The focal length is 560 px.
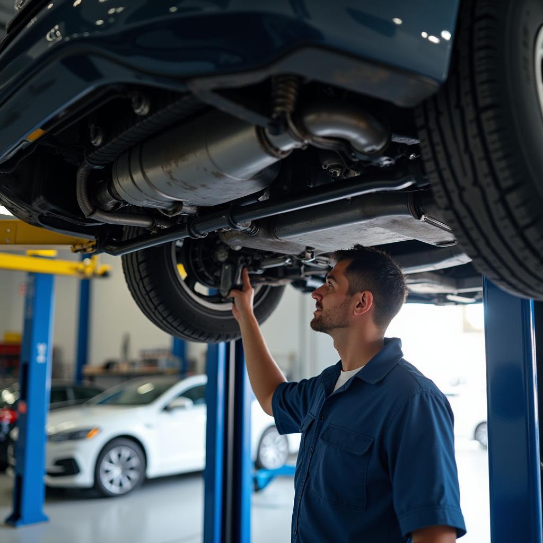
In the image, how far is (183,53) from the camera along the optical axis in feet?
2.89

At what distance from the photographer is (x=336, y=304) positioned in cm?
185

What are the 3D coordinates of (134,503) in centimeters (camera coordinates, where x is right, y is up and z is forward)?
(-127, -215, 515)

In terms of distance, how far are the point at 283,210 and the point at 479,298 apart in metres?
1.91

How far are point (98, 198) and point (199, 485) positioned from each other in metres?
4.99

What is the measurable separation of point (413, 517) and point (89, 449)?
458cm

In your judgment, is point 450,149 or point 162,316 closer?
point 450,149

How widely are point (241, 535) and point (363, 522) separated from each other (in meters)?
2.21

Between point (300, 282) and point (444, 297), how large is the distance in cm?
79

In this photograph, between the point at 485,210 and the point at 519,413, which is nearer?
the point at 485,210

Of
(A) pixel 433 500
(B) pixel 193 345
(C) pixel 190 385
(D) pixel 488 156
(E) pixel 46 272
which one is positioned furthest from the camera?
(B) pixel 193 345

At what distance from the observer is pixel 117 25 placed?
93 cm

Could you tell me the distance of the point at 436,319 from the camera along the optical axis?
167 inches

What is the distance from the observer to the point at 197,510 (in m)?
4.93

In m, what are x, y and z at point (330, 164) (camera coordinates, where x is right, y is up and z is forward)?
(0.14, 0.26, 1.36)

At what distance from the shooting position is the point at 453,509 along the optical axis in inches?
51.7

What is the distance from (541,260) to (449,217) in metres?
0.18

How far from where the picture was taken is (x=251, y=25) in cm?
84

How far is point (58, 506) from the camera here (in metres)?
5.17

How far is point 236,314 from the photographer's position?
229 cm

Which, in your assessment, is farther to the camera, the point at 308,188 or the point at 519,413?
the point at 519,413

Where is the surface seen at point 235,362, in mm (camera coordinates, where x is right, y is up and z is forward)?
(-235, -600, 3645)

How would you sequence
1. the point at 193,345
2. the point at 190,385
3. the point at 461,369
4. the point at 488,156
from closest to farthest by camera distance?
the point at 488,156
the point at 461,369
the point at 190,385
the point at 193,345
